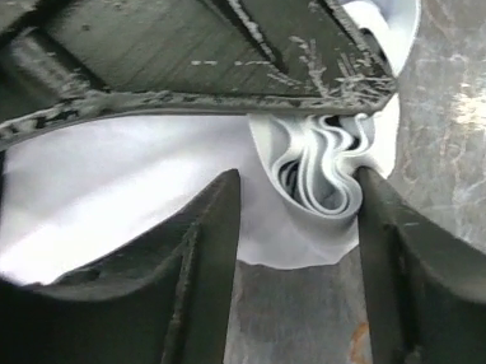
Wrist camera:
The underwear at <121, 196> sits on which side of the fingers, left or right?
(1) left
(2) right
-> 1
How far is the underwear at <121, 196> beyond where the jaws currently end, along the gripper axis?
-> 0.005 meters
